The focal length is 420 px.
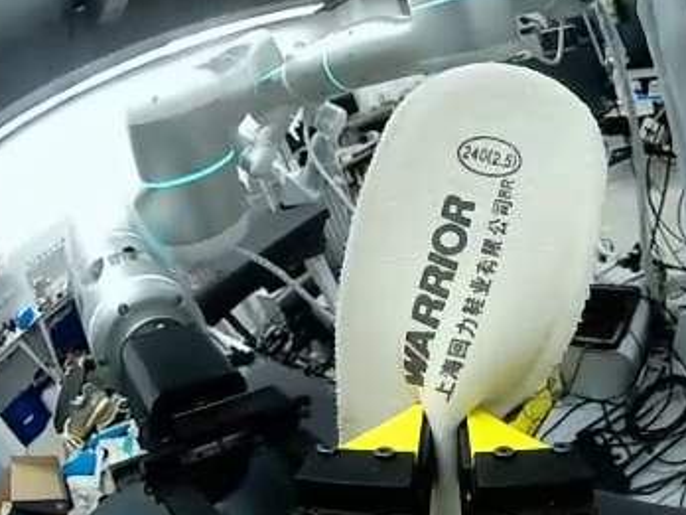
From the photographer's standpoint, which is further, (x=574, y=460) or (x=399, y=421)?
(x=399, y=421)

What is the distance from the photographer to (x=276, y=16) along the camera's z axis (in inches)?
195.40

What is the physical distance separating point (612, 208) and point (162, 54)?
4.908 m

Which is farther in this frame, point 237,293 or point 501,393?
point 237,293

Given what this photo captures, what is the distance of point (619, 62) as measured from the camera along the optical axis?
2.387 ft

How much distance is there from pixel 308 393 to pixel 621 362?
2.595ft

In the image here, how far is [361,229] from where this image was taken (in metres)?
0.124

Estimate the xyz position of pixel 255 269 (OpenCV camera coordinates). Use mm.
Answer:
(-283, 37, 1319)

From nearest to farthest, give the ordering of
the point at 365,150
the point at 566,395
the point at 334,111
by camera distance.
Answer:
the point at 566,395
the point at 334,111
the point at 365,150

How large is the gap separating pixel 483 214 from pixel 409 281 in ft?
0.093

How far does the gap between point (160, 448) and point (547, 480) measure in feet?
0.628

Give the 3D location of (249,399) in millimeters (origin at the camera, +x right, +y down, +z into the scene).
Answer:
(-59, 82, 234)

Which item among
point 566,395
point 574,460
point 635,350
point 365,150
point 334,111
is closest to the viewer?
point 574,460

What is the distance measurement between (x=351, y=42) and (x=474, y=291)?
0.437m

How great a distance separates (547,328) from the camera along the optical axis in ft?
0.339

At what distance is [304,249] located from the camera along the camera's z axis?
1440 mm

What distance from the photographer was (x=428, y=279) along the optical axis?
11.5cm

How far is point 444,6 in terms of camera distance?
396 mm

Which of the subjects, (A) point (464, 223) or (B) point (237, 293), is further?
(B) point (237, 293)

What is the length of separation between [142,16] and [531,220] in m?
5.031

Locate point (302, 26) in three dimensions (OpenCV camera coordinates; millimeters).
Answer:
(-747, -3256, 5336)

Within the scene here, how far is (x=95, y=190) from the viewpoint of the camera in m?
3.969

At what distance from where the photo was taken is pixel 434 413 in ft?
0.362
